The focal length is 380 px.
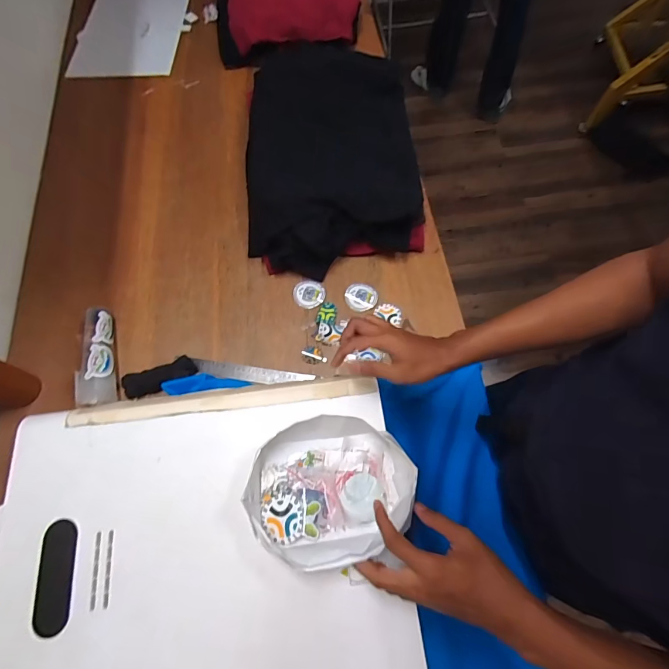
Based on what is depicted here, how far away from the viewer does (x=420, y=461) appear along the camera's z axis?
70.5cm

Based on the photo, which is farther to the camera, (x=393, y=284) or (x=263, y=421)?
(x=393, y=284)

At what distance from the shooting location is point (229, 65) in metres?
1.021

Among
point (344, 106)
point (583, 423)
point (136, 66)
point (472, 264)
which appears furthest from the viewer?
point (472, 264)

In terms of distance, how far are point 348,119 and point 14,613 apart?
3.453 feet

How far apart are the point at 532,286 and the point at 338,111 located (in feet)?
3.647

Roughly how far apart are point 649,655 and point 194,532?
0.471m

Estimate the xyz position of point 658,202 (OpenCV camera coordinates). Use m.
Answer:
(1.457, -0.595, 1.727)

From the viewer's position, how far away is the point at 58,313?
0.787 metres

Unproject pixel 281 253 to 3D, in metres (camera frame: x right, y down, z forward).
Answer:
(-0.106, -0.162, 0.764)

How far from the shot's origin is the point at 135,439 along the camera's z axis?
51.8 centimetres

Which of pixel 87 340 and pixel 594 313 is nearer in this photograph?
pixel 594 313

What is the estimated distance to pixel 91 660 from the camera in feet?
1.422

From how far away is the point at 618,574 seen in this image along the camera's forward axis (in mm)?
304

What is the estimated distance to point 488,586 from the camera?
1.209 ft

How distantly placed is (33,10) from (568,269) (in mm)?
2049

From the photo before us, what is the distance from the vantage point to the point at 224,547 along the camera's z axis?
47.7 cm

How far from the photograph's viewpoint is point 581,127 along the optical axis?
1.984m

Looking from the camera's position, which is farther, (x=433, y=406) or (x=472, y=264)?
(x=472, y=264)

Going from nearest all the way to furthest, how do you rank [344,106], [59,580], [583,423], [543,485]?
[583,423]
[543,485]
[59,580]
[344,106]

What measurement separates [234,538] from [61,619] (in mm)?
210

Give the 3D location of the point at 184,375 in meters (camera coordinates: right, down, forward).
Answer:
(-0.274, 0.074, 0.700)

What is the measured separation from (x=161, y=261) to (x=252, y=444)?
497 mm
